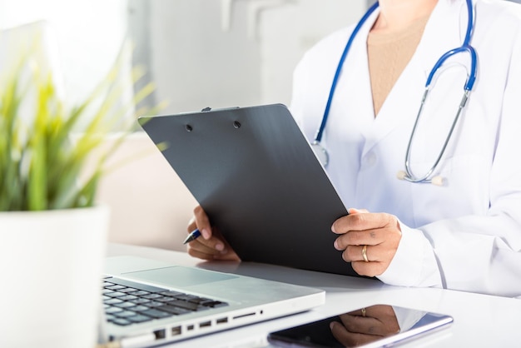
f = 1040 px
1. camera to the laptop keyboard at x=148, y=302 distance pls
1.06 m
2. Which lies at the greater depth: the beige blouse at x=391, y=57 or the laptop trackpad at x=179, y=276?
the beige blouse
